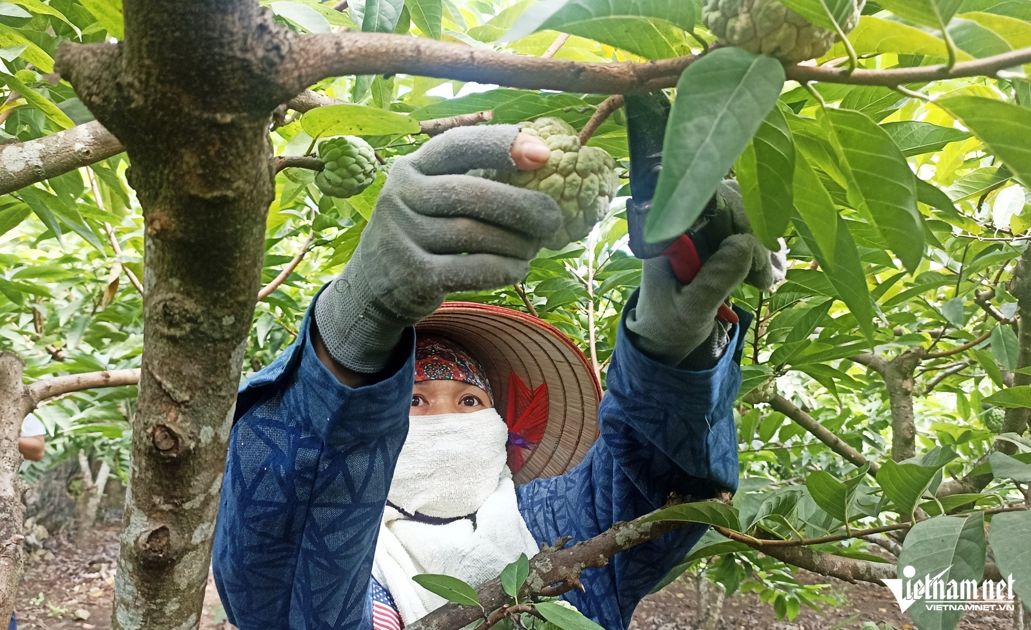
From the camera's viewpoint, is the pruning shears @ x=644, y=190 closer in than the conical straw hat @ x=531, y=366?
yes
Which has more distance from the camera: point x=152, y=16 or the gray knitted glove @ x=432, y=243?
The gray knitted glove @ x=432, y=243 lies farther out.
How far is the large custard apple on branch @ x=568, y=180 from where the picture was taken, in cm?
Approximately 51.2 centimetres.
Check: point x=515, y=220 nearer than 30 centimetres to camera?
no
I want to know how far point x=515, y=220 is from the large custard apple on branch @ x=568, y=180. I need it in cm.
Approximately 4.2 centimetres.
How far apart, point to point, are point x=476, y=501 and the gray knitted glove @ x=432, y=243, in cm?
Roughly 63.0 centimetres in a straight line.
